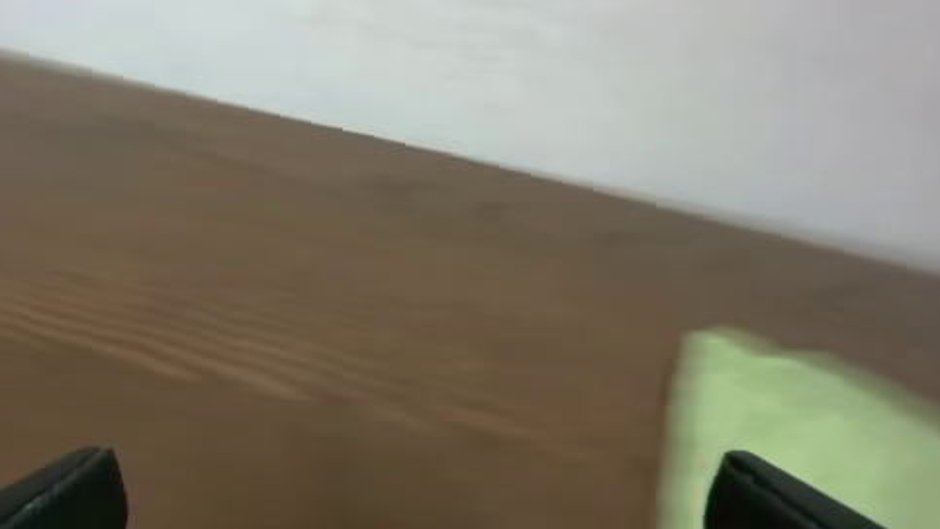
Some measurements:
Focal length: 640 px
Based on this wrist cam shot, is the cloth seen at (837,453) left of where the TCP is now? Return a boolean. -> false
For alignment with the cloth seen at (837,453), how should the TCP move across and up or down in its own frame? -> right 10.1 in / down 7.9 in
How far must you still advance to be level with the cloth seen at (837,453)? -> 8.6 in
